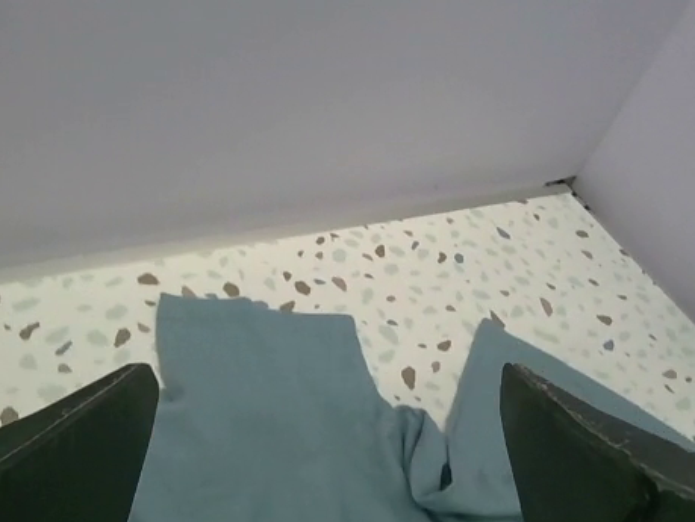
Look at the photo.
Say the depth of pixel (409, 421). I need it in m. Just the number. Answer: 0.514
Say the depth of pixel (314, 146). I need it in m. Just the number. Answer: 0.608
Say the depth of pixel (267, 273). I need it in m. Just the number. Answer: 0.597
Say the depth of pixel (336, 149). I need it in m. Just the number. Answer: 0.626
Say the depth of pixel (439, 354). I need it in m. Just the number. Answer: 0.576
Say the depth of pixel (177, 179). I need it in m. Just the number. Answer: 0.561
